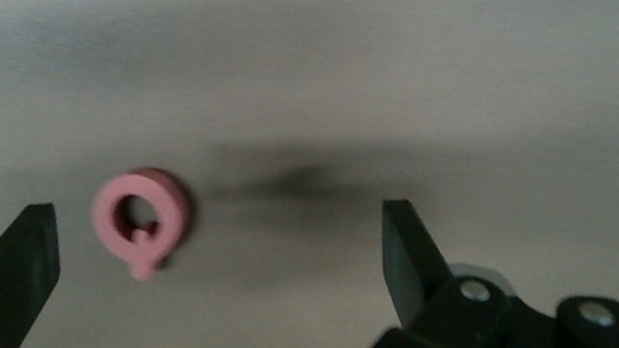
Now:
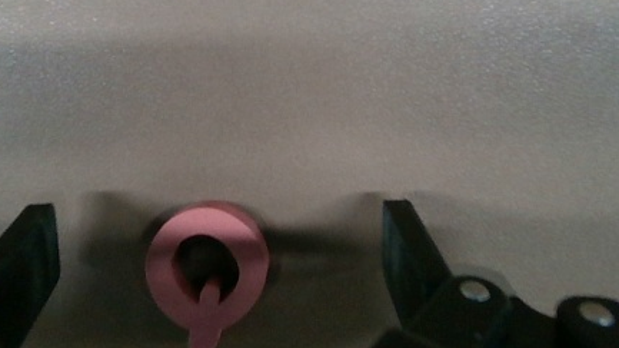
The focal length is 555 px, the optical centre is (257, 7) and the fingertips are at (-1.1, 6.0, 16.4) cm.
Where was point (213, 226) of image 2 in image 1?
[140, 188]
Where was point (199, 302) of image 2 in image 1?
[134, 242]
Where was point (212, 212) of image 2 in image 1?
[138, 178]
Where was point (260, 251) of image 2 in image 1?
[177, 203]
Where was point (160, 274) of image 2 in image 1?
[103, 221]
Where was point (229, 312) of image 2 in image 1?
[157, 248]
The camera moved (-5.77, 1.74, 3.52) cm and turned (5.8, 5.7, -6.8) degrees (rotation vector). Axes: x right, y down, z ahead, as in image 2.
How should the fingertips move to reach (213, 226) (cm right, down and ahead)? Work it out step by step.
Same point in image 1: (140, 188)
Lens distortion: small
Without the rotation = (140, 188) rotated by (-5.8, -5.7, 6.8) degrees = (49, 239)
Shift in x = 49 - 213 = -164 px
Pixels from centre = 49 - 257 = -208 px
Depth = (focal length × move right - pixels from centre × move ahead) / shift = (555 × (-5.77) - (-208) × 3.52) / (-164) = (-3202.35 - (-732.16)) / (-164) = -2470.19 / (-164) = 15.1 cm
Right of the camera = (x - centre x) × depth / focal length = (213 - 257) × 15.1 / 555 = -1.2 cm
Down from the camera = (y - centre y) × depth / focal length = (226 - 7) × 15.1 / 555 = 6.0 cm
Offset = (right, down, depth) - fingertips = (-1.2, 6.0, 15.1) - (-1.1, 6.0, 16.4) = (-0.1, 0.0, -1.3) cm
Between the fingers? yes
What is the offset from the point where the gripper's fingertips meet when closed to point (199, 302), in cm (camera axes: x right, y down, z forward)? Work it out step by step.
Same point in image 1: (134, 242)
Lens distortion: small
Without the rotation = (134, 242) rotated by (-5.8, -5.7, 6.8) degrees = (34, 299)
Shift in x = 34 - 199 = -165 px
Pixels from centre = 34 - 257 = -223 px
Depth = (focal length × move right - pixels from centre × move ahead) / shift = (555 × (-5.77) - (-223) × 3.52) / (-165) = (-3202.35 - (-784.96)) / (-165) = -2417.39 / (-165) = 14.7 cm
Right of the camera = (x - centre x) × depth / focal length = (199 - 257) × 14.7 / 555 = -1.5 cm
Down from the camera = (y - centre y) × depth / focal length = (302 - 7) × 14.7 / 555 = 7.8 cm
Offset = (right, down, depth) - fingertips = (-1.5, 7.8, 14.7) - (-1.1, 6.0, 16.4) = (-0.4, 1.8, -1.7) cm
Between the fingers? maybe
